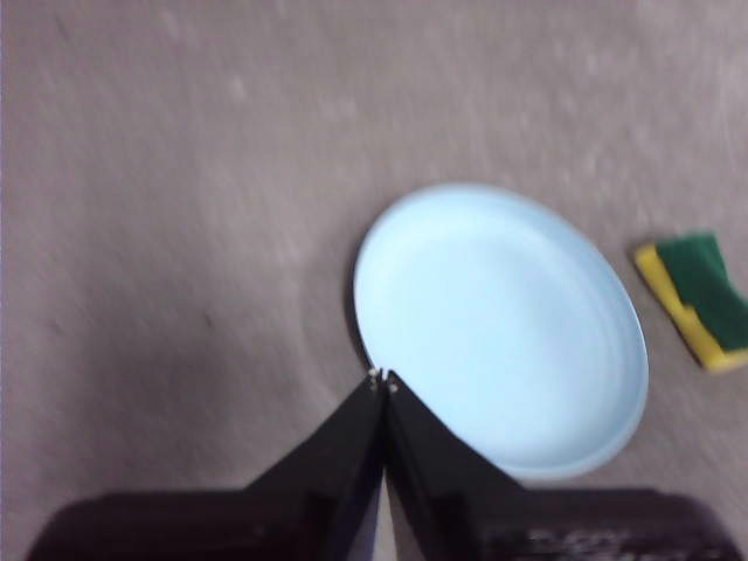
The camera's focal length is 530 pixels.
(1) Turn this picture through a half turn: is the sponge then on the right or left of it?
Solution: left
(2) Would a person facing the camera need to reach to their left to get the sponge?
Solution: yes
